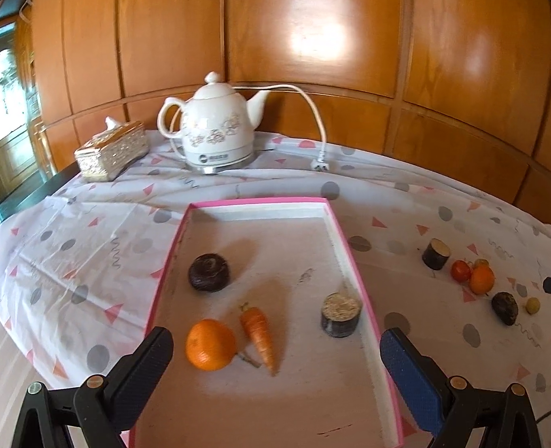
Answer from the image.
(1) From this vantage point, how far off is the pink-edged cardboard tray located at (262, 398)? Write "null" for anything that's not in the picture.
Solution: 6.1 in
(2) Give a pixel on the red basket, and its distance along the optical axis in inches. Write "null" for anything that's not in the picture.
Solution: null
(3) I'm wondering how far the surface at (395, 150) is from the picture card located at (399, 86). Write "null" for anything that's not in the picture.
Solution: null
